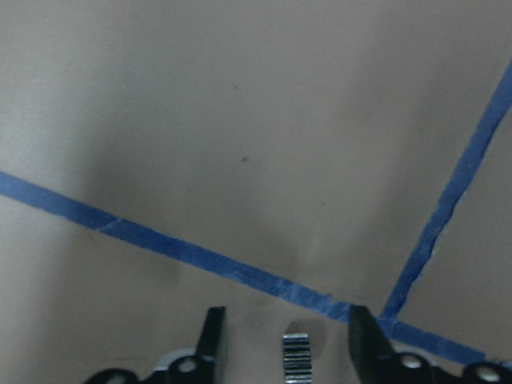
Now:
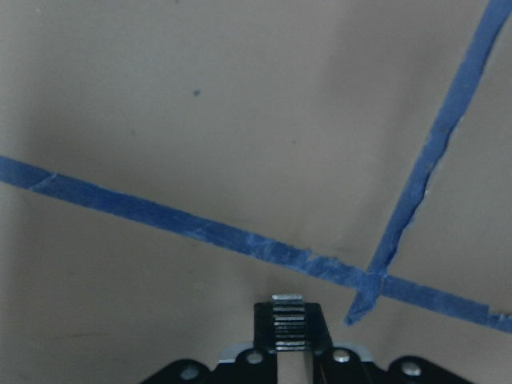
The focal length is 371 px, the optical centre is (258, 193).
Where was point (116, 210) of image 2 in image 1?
[168, 251]
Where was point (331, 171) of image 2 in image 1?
[353, 230]
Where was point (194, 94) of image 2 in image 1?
[243, 160]
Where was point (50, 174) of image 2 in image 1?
[116, 219]
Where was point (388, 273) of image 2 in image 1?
[397, 319]
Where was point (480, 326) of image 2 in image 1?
hidden
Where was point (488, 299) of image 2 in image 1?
[484, 348]
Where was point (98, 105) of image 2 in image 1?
[163, 164]
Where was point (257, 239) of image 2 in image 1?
[285, 283]
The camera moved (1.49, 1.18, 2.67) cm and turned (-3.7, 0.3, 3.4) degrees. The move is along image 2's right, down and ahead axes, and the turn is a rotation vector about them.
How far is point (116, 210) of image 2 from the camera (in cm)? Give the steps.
Same point in image 1: (168, 251)
Lens distortion: small
With the camera's turn undone = (168, 251) rotated by (3.7, -0.3, -3.4) degrees = (170, 232)
Shift in x = 170 − 116 = 54 px
Pixels from centre = 170 − 258 = -88 px
Depth = (focal length × move right − pixels from centre × move ahead) ÷ shift = (371 × 1.49 − (-88) × 2.67) ÷ 54 = (552.79 − (-234.96)) ÷ 54 = 787.75 ÷ 54 = 14.6 cm
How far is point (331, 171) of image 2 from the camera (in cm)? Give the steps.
Same point in image 1: (353, 230)
Lens distortion: small
With the camera's turn undone = (353, 230) rotated by (3.7, -0.3, -3.4) degrees = (352, 200)
Shift in y = 200 − 171 = 29 px
Pixels from centre = 200 − 193 = 7 px
Depth = (focal length × move down − pixels from centre × move ahead) ÷ shift = (371 × 1.18 − 7 × 2.67) ÷ 29 = (437.78 − 18.69) ÷ 29 = 419.09 ÷ 29 = 14.5 cm
